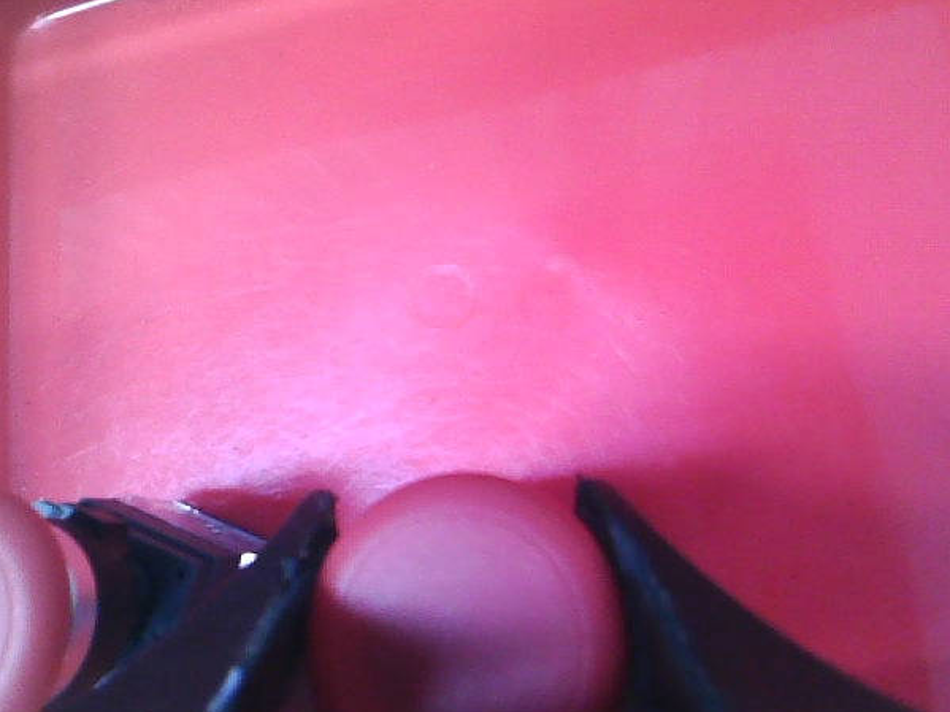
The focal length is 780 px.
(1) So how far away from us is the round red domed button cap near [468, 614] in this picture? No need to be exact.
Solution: About 9 centimetres.
